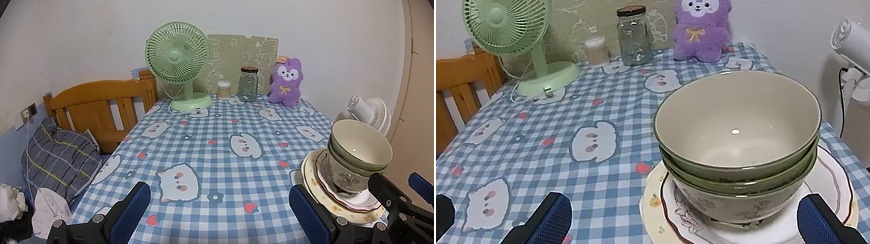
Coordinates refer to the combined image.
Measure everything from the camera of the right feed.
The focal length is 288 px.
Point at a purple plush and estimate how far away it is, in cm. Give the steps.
Location: (702, 19)
Edge pixels: (676, 18), (728, 18)
Apparent size = 728 - 676 = 52 px
True size ~ 12.4 cm
Depth = focal length * true size / apparent size = 288 * 12.4 / 52 = 68.7 cm
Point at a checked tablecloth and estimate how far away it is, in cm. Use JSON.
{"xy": [602, 169], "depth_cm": 36.8}
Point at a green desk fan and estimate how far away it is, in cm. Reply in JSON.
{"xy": [509, 19], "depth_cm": 47.4}
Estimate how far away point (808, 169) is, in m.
0.186
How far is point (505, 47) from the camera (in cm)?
51.7
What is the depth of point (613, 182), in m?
0.346
